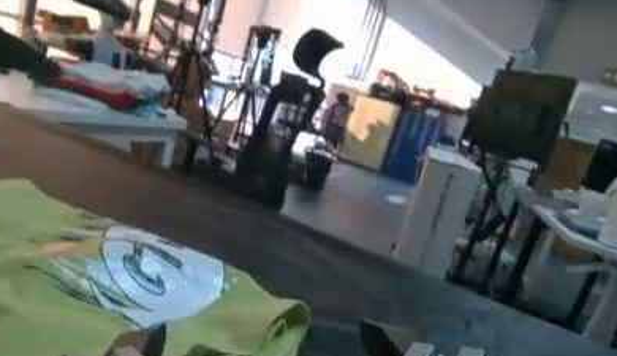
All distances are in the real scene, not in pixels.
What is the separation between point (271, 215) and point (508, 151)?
1.67m

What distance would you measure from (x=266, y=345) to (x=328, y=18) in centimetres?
635.9

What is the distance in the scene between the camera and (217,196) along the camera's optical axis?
0.76 meters

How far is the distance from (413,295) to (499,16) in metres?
6.73

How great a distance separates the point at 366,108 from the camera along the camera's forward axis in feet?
20.27

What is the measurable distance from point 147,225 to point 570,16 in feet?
24.01

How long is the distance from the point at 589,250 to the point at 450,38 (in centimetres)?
582.3

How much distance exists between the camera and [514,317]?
593 mm

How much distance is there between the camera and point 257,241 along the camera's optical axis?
606mm

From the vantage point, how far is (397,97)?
6.27 meters

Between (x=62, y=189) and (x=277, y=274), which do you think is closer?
(x=277, y=274)

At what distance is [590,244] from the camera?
129.0cm

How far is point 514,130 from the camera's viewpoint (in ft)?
7.16

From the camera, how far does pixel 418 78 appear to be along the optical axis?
651.7cm

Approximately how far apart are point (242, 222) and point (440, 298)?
25.6cm

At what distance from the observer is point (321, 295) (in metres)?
0.50

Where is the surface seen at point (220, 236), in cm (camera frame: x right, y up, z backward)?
(-10.1, -6.7, -58.9)

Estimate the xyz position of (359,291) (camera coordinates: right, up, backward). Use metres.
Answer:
(0.051, -0.116, -0.536)

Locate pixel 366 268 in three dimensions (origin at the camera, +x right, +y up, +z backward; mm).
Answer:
(66, -106, -621)
